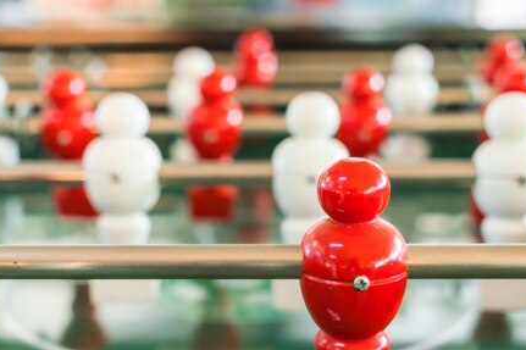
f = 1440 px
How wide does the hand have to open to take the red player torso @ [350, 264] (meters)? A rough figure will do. 0.04 meters.
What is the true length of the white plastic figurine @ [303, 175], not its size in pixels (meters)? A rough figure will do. 0.11 meters.
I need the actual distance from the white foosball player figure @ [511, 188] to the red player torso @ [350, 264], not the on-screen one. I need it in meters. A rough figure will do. 0.22 meters.
